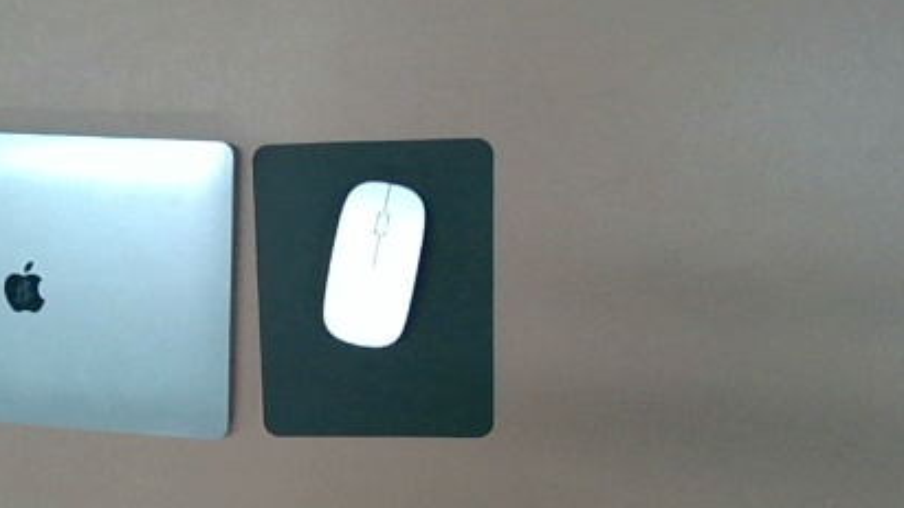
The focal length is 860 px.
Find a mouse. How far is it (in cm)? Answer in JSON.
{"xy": [377, 254], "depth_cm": 57.2}
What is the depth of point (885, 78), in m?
0.54
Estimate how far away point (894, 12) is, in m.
0.54
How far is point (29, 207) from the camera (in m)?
0.60
